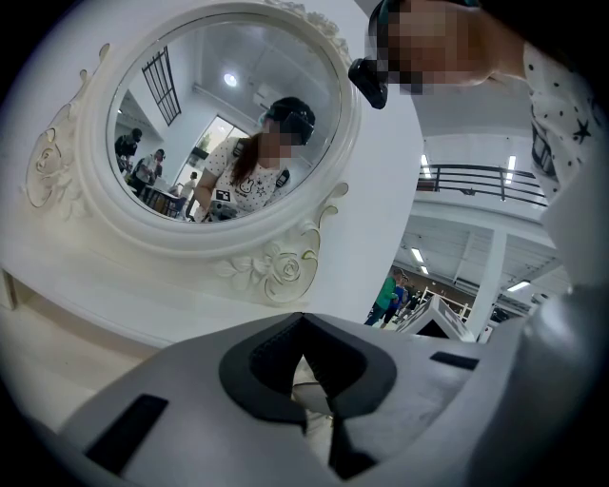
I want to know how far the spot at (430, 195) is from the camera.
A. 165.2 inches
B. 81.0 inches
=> B.
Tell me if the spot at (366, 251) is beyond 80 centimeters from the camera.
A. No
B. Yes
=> A.
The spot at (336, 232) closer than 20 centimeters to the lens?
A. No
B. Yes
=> A.
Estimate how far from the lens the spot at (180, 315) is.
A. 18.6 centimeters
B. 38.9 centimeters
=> A.
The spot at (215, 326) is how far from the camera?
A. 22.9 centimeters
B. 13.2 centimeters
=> A.
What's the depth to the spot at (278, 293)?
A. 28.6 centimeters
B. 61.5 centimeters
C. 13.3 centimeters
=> A.
